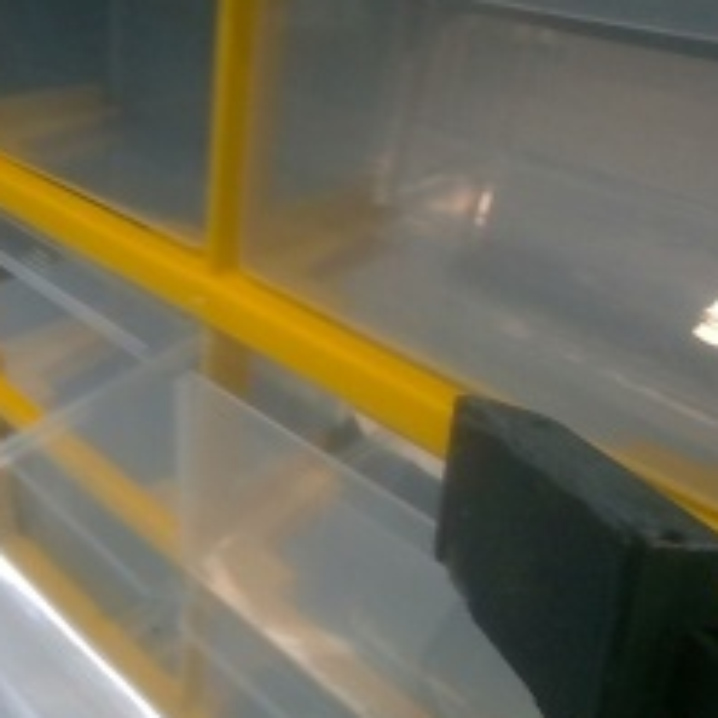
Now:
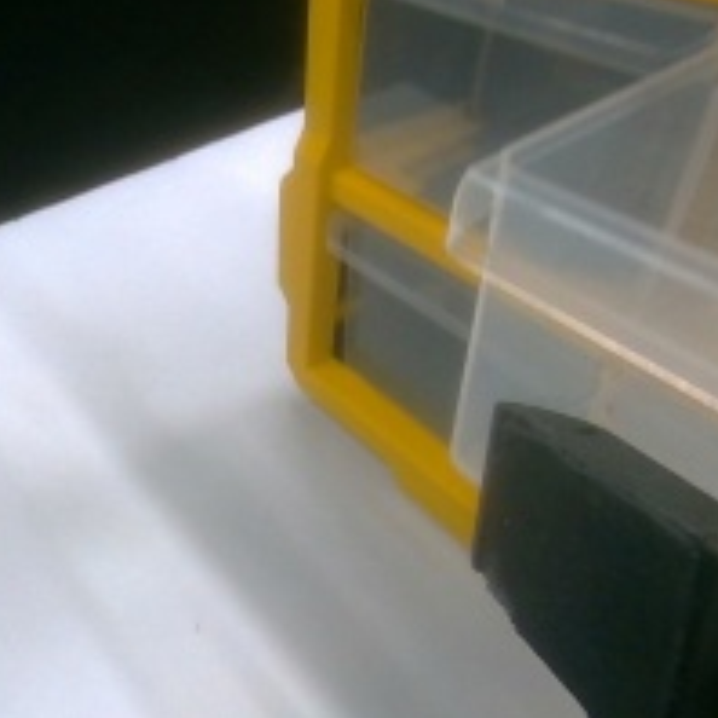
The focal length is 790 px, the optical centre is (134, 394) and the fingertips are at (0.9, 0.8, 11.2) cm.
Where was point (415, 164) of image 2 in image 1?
[49, 370]
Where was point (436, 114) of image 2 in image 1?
[63, 324]
